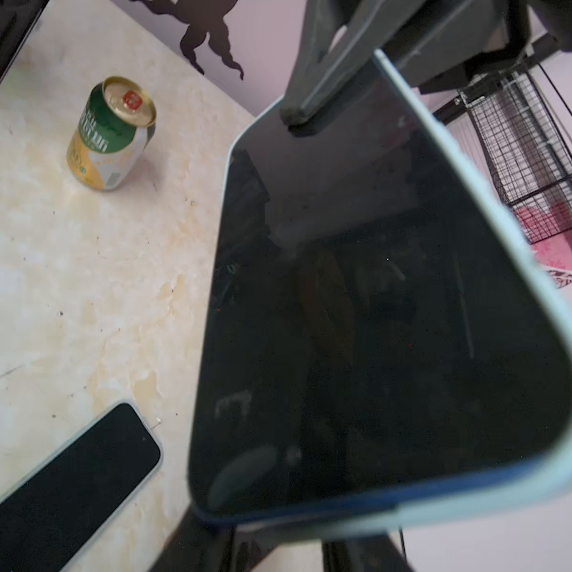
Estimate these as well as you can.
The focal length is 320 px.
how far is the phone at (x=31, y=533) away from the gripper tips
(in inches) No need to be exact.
11 in
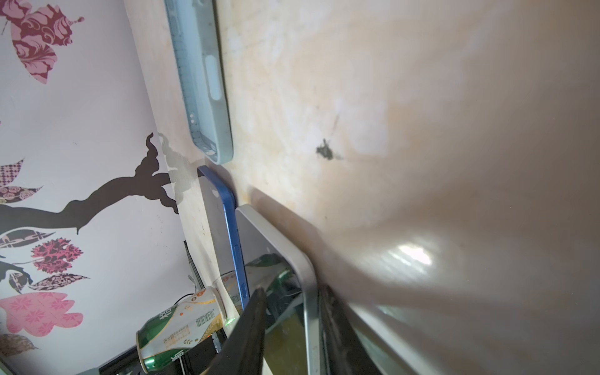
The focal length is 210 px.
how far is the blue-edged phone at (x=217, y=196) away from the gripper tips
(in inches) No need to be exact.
4 in
